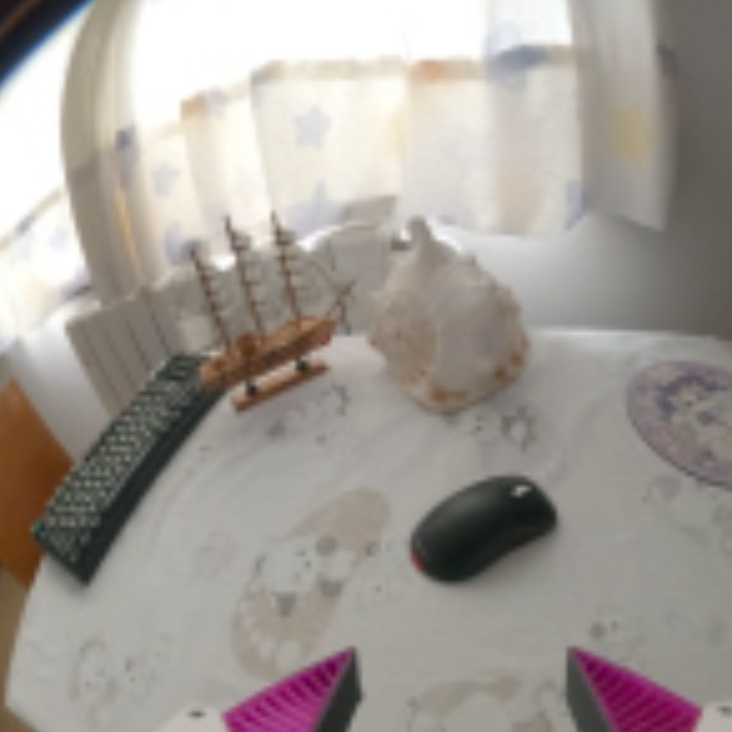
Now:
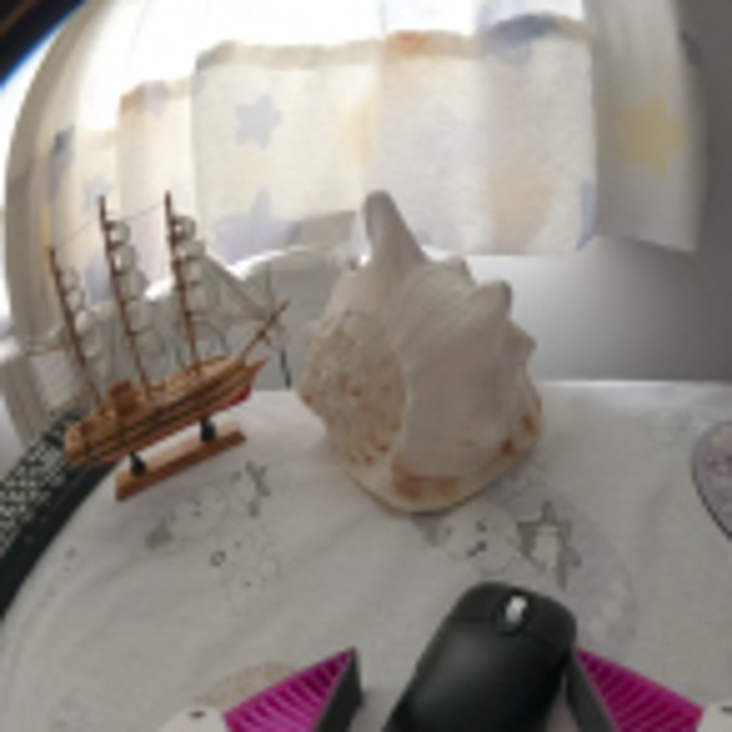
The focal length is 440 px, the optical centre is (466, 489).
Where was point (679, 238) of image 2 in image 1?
[652, 217]
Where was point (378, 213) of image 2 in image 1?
[417, 232]
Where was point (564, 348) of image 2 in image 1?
[557, 300]
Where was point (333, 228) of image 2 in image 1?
[378, 208]
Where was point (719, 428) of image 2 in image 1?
[658, 366]
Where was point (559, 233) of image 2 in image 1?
[548, 221]
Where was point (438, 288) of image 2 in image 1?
[456, 280]
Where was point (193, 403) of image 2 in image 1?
[295, 347]
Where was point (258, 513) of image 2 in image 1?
[344, 413]
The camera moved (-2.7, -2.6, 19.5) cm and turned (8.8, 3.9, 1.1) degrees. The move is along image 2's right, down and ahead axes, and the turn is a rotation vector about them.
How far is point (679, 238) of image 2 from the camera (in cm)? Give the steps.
Match in image 1: (652, 217)
Lens distortion: too large to triangulate
Depth by eye ~ 45.6 cm
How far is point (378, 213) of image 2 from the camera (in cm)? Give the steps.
Match in image 1: (417, 232)
Lens distortion: too large to triangulate
Depth by eye ~ 23.7 cm
